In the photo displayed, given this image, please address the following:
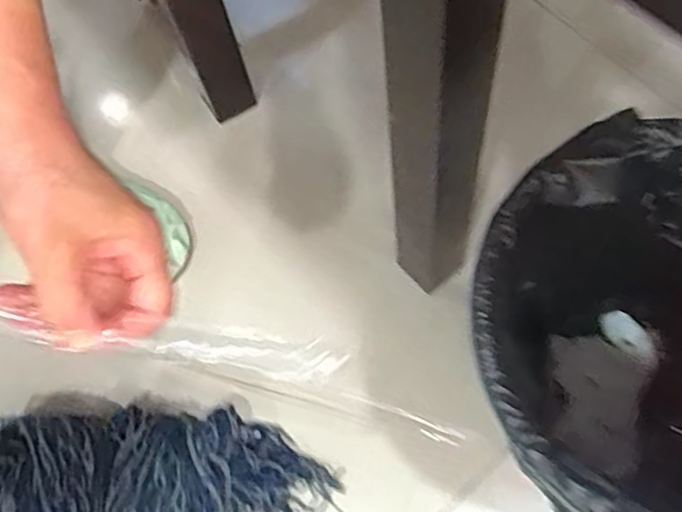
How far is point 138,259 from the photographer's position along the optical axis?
0.328 m

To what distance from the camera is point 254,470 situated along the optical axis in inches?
22.84

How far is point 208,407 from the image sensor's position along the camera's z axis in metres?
0.624

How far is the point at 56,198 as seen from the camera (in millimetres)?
309

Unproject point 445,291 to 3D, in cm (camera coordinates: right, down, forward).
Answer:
(11.0, 3.6, 66.9)

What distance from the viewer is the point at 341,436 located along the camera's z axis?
24.09 inches

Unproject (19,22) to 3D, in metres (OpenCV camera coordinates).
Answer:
(-0.141, -0.104, 0.305)

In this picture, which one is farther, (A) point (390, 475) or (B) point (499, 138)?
(B) point (499, 138)

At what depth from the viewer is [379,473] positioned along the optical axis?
0.593 meters

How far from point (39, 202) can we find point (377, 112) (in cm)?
49.8

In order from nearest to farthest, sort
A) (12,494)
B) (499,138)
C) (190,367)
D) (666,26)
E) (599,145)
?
(666,26)
(599,145)
(12,494)
(190,367)
(499,138)

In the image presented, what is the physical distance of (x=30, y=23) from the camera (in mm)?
307

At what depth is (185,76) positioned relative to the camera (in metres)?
0.801

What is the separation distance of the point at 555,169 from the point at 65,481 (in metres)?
0.457

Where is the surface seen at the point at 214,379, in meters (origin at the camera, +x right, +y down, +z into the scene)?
(-0.118, 0.118, 0.643)

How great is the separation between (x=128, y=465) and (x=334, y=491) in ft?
0.575

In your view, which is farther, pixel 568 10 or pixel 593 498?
pixel 568 10

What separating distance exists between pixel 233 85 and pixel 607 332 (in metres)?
0.469

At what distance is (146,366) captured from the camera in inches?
25.97

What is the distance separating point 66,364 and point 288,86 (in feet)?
1.272

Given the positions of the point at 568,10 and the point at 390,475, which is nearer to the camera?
the point at 390,475

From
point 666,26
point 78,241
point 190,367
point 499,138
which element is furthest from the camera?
point 499,138

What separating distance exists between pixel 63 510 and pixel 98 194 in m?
0.338
